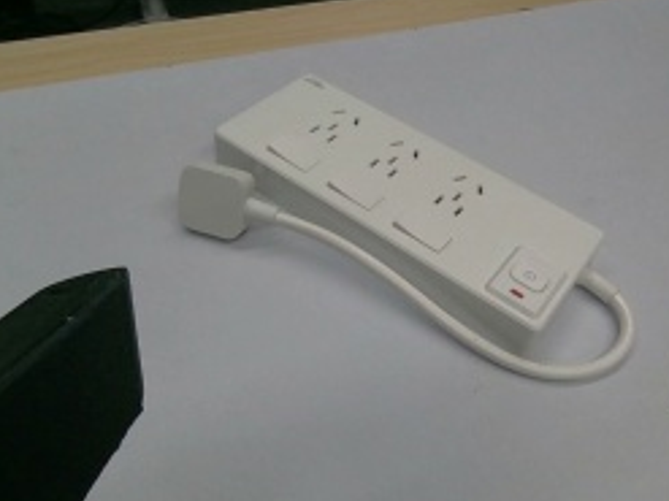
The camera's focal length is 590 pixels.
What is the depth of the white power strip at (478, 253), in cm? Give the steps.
Real size ≈ 25.2 cm
Edge pixels: (240, 114), (630, 343)
Size in the image = √((630 - 240)² + (343 - 114)²) = 452 px
Depth = focal length · real size / size in the image = 590 · 25.2 / 452 = 32.9 cm
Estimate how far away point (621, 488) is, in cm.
25.4
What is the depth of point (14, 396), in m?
0.066
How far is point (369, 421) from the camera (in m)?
0.263
